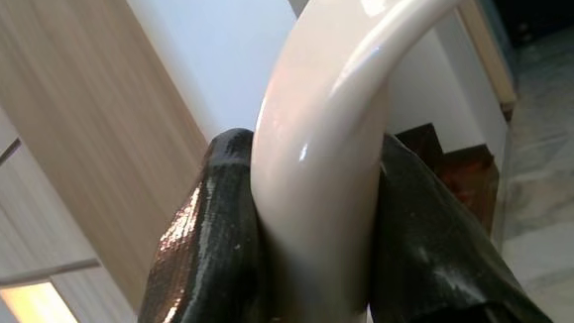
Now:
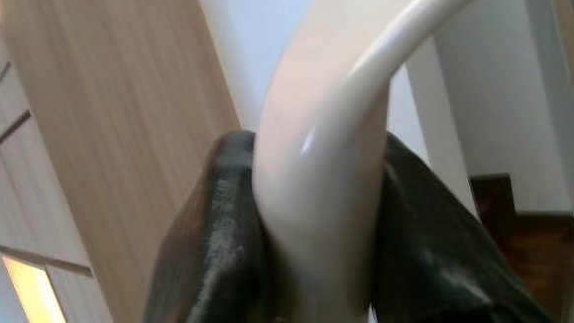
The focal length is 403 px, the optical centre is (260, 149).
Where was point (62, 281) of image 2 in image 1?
[70, 284]
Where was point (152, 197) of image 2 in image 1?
[135, 192]
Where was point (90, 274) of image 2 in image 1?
[98, 264]
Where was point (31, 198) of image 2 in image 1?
[28, 218]
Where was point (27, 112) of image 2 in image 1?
[16, 140]
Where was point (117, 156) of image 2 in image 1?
[99, 163]
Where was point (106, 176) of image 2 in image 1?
[94, 182]
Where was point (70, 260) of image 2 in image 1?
[76, 259]
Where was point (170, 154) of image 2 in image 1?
[142, 154]
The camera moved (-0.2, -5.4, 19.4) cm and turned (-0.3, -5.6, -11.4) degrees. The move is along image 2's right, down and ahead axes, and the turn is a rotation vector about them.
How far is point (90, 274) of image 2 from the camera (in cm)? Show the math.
Same point in image 1: (98, 264)
Lens distortion: small
With the camera's turn undone = (98, 264) rotated by (0.3, 5.6, 11.4) degrees = (124, 228)
Shift in y = 228 − 274 = -46 px
Pixels from centre = 228 − 149 = 79 px
Depth = (focal length × move down − pixels from centre × move ahead) / shift = (403 × (-5.4) − 79 × 19.4) / (-46) = (-2176.2 − 1532.6) / (-46) = -3708.8 / (-46) = 80.6 cm
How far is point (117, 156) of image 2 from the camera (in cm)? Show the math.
Same point in image 1: (99, 163)
Lens distortion: small
With the camera's turn undone = (99, 163) rotated by (0.3, 5.6, 11.4) degrees = (143, 133)
Shift in x = 143 − 117 = 26 px
Pixels from centre = 143 − 260 = -117 px
Depth = (focal length × move right − pixels from centre × move ahead) / shift = (403 × (-0.2) − (-117) × 19.4) / 26 = (-80.6 − (-2269.8)) / 26 = 2189.2 / 26 = 84.2 cm
